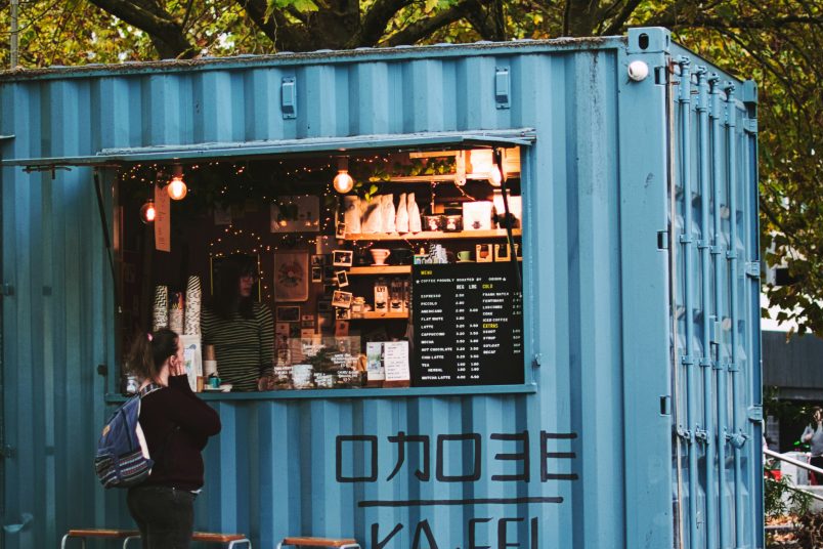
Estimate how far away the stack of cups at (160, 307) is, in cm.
1032.8
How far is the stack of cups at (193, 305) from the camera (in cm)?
1036.7
